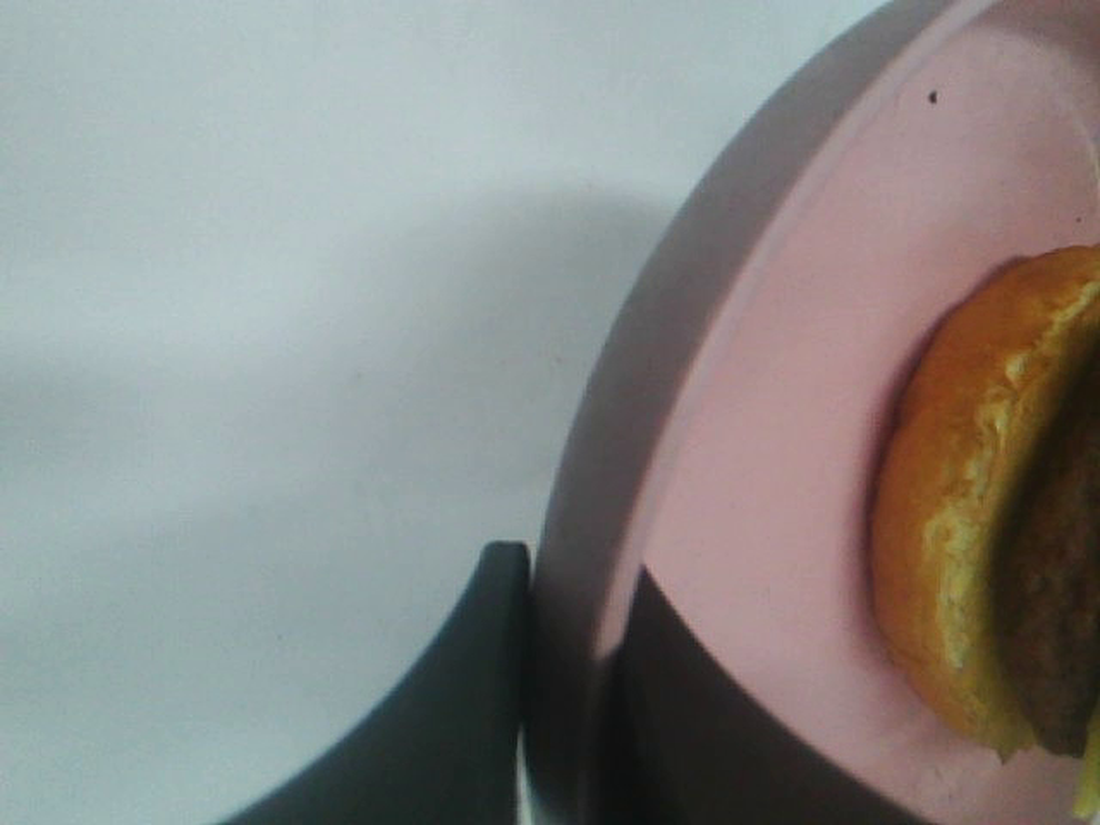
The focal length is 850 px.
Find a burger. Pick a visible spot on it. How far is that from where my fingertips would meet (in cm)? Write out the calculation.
Where the fingertips would meet: at (551, 601), depth ≈ 12.0 cm
Burger: at (963, 550), depth ≈ 13.9 cm
Ahead = object depth - fingertip depth = 13.9 - 12.0 = 1.9 cm
Right of the fingertips ≈ 6.6 cm
Down from the fingertips ≈ -0.3 cm
Total distance = √(ahead² + right² + down²) = √(1.9² + 6.6² + (-0.3)²) = 6.9 cm
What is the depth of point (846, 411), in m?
0.143
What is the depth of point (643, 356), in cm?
9.0
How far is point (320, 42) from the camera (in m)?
0.224
